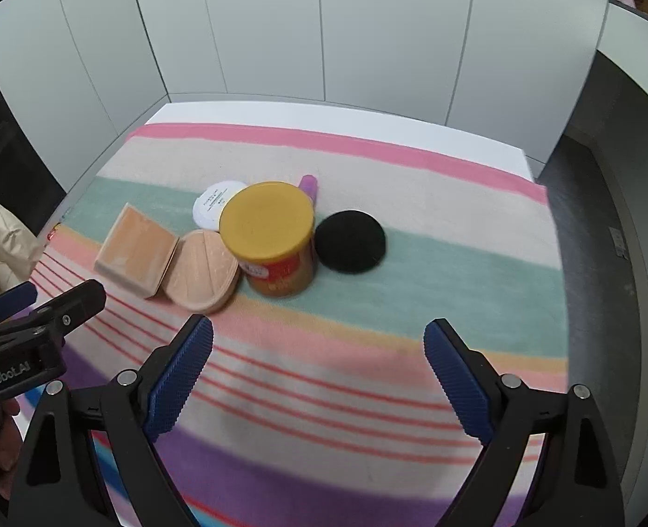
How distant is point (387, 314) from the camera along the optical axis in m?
0.20

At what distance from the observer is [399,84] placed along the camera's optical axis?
2.705ft

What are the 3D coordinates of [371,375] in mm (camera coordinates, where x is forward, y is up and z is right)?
(175, -73, 31)

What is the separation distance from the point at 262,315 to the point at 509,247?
0.705 feet

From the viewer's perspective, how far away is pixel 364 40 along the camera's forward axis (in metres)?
0.72

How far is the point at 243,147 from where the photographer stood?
28.9 cm

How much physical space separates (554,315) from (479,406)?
0.619 ft

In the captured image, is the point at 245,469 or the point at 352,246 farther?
the point at 352,246

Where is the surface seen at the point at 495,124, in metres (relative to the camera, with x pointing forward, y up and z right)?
(0.796, 0.479, 0.617)

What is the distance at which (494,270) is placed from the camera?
207 millimetres

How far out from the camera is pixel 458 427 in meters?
0.15

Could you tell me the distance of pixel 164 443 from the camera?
0.488 feet

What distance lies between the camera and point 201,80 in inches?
41.28

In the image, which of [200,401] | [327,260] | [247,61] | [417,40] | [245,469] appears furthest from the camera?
[247,61]

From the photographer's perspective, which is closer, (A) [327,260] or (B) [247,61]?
(A) [327,260]

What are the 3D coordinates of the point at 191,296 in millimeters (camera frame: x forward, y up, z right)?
(187, -25, -93)

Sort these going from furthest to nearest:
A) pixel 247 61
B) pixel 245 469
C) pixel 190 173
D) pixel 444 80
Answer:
1. pixel 247 61
2. pixel 444 80
3. pixel 190 173
4. pixel 245 469

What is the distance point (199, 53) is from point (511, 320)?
138.3cm

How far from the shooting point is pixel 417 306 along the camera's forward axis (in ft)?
0.65

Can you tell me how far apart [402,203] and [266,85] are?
1060 millimetres

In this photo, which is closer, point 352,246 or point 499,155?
point 352,246

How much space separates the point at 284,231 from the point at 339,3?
3.018 feet

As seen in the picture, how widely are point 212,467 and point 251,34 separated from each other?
120.4 centimetres
